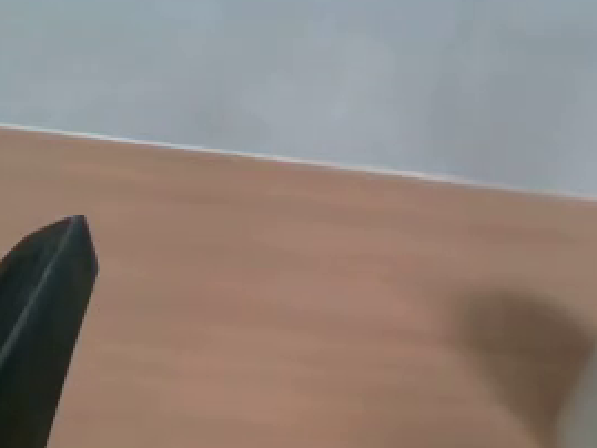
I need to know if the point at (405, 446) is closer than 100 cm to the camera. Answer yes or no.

yes

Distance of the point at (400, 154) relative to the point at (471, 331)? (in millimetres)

355 mm

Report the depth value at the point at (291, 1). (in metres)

Roughly 0.875 m.

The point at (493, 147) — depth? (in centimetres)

It's 99.0 cm away.

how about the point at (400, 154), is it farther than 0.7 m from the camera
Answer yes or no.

yes

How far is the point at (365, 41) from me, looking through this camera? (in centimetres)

Approximately 90.4 cm.

